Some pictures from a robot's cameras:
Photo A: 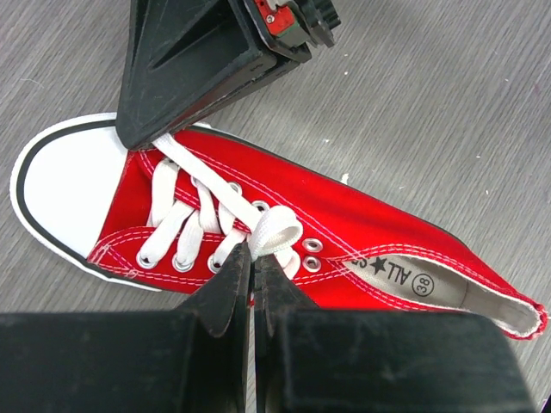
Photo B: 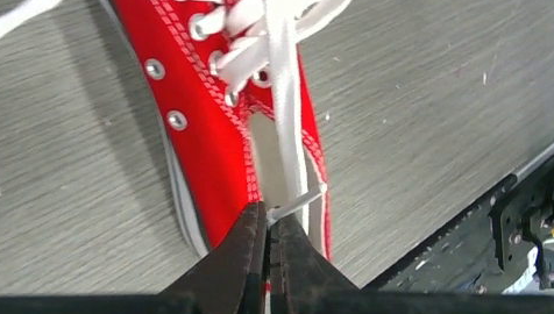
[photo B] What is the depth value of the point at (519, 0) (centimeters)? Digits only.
39
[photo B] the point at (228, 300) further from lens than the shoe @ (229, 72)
no
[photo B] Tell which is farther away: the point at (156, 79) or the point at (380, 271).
point at (380, 271)
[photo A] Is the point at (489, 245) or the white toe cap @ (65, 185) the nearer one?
white toe cap @ (65, 185)
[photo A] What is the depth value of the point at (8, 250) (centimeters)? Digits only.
20
